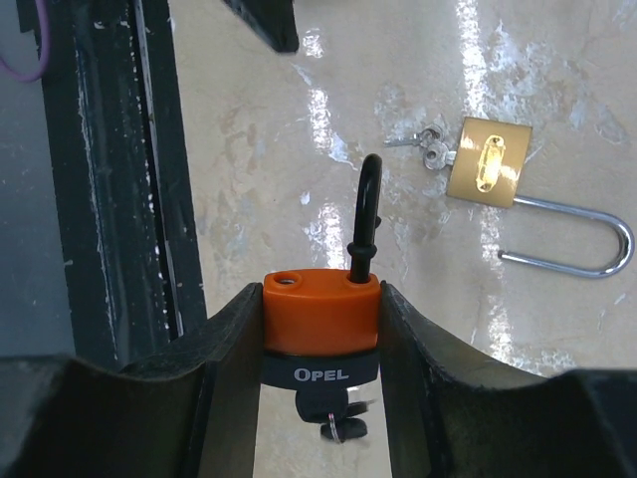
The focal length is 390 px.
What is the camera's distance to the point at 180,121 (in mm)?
353

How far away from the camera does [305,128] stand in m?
0.320

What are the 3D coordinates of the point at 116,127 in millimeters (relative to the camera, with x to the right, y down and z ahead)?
(-199, -111, 368)

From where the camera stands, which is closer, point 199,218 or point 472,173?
point 472,173

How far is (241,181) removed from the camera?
0.339 meters

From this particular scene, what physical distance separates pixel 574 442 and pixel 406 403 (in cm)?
6.2

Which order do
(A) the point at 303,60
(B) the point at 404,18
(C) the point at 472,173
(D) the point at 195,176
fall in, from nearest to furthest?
(C) the point at 472,173, (B) the point at 404,18, (A) the point at 303,60, (D) the point at 195,176

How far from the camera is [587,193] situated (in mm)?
266

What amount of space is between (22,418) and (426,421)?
69 mm

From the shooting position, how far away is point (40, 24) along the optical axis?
0.381 meters

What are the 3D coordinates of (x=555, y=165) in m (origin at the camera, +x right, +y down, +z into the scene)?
(0.160, -0.055, 0.271)

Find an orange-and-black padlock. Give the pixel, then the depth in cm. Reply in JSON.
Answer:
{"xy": [320, 319], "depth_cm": 13.5}

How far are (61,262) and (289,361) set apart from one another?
0.358 meters

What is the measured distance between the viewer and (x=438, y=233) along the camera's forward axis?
0.969ft

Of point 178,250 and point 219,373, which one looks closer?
point 219,373

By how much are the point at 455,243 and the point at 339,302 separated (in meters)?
0.184

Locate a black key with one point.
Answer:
[349,429]

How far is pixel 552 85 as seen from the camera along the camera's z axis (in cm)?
26.8

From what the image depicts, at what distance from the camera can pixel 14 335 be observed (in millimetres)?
416
